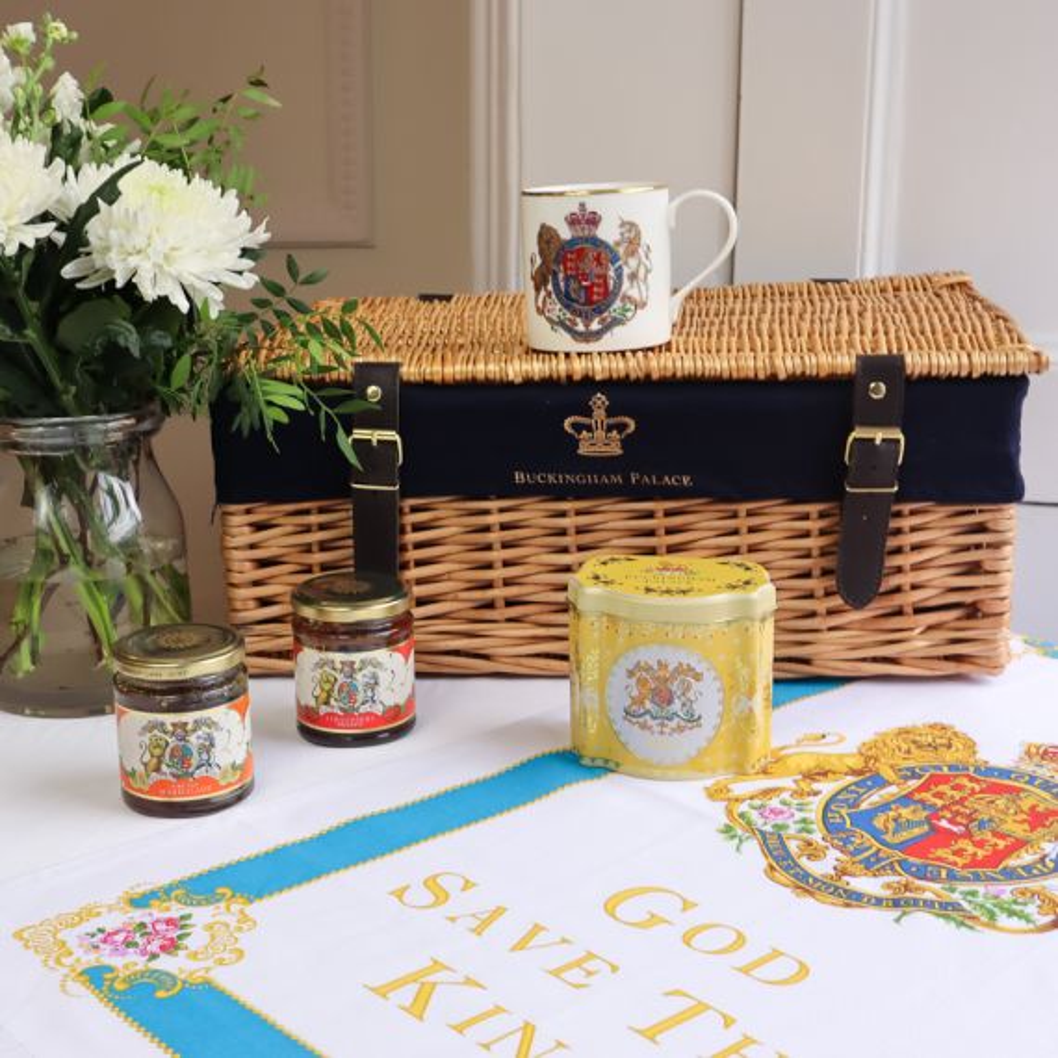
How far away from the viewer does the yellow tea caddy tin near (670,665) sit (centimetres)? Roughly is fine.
Roughly 112 cm
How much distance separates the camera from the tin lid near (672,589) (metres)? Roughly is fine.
Roughly 1.12 m
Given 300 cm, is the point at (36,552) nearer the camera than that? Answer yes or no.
Yes
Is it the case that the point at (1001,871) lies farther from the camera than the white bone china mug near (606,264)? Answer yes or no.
No
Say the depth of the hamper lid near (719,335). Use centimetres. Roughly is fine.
Roughly 129 cm
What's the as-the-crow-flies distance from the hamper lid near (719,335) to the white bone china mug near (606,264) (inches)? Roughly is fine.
Roughly 4 in
